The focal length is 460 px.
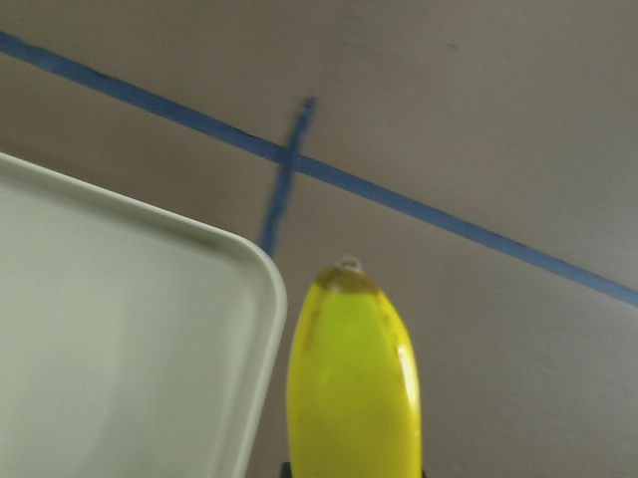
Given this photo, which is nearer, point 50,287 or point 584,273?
point 50,287

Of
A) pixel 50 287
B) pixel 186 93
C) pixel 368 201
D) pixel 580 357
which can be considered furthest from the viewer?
pixel 580 357

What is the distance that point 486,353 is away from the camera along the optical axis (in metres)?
0.282

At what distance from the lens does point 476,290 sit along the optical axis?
283mm

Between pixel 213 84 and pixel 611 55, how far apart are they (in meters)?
0.283

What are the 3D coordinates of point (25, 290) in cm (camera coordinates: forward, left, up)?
(21.4, 13.6, -2.3)

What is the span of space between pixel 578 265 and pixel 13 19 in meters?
0.353

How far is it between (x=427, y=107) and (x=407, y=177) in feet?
0.155

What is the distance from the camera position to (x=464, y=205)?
0.938 ft

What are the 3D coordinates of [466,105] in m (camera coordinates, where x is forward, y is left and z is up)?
(0.292, -0.092, 0.086)

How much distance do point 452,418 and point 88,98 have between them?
0.264 meters

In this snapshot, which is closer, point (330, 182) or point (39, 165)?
point (39, 165)

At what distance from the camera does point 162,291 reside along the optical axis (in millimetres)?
230

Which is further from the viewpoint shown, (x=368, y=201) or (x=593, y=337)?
(x=593, y=337)

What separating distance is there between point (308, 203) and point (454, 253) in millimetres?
95

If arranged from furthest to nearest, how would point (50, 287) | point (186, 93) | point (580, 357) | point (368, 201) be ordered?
point (580, 357) > point (368, 201) > point (186, 93) > point (50, 287)

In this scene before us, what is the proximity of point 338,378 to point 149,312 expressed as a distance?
0.133m

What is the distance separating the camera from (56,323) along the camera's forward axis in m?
0.216

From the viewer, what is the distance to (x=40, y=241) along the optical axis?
0.217 meters

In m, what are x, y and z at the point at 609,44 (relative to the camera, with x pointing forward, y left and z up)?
(0.332, -0.209, 0.142)

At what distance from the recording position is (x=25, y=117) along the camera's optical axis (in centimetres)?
22.1

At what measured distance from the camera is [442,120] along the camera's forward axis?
0.286m

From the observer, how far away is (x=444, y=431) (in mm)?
269
